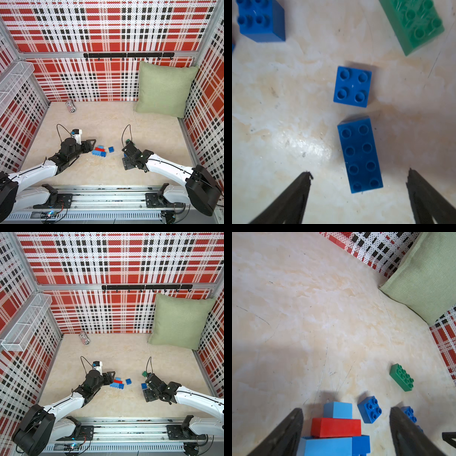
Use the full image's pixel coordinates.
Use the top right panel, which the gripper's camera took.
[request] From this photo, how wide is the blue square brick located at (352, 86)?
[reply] 3 cm.
